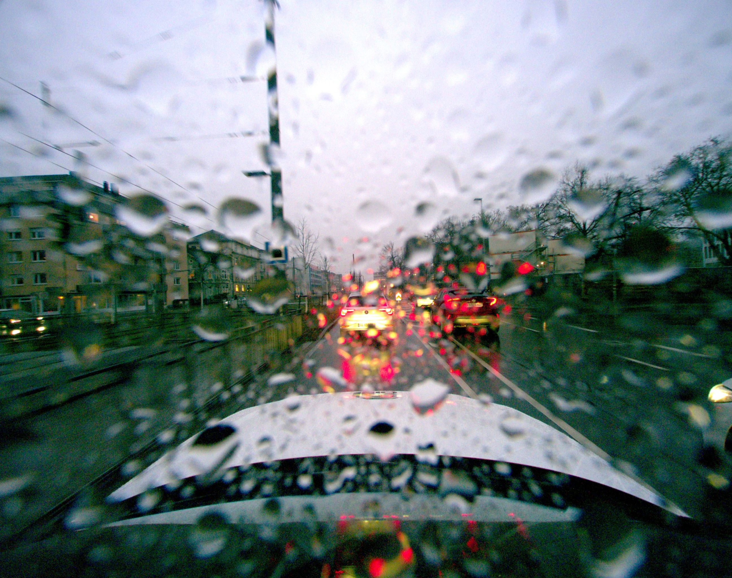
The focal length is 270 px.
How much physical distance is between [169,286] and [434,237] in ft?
171

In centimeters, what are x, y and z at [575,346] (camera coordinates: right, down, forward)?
(483, 139, 645)

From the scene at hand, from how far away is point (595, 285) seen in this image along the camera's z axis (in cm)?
2089

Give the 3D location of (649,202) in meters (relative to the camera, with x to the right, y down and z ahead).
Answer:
(19.49, -5.84, 19.15)

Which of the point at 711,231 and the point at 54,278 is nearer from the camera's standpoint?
the point at 54,278

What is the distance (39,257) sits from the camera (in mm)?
33680

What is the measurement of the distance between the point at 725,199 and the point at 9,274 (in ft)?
283

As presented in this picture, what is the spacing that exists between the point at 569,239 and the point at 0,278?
82.2 m

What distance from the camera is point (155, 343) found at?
28.4 feet

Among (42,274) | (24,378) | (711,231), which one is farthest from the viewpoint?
(711,231)

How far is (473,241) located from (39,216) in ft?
168

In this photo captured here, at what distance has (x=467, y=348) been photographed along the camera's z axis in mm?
8066

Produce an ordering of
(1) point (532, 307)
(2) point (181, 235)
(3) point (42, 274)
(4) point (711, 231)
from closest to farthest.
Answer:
(1) point (532, 307) → (3) point (42, 274) → (4) point (711, 231) → (2) point (181, 235)

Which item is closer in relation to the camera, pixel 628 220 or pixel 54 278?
pixel 628 220

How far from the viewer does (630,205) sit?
19.0 m

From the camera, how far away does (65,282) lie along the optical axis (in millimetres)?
33198

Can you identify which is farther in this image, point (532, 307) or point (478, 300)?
point (532, 307)

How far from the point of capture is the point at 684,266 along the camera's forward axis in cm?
1855

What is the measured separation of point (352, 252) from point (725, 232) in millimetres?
54428

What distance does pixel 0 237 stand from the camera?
33503 mm

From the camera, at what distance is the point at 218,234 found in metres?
6.71

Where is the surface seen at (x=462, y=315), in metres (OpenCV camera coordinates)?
(2.72, 0.83, 8.13)

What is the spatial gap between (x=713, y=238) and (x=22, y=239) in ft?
321
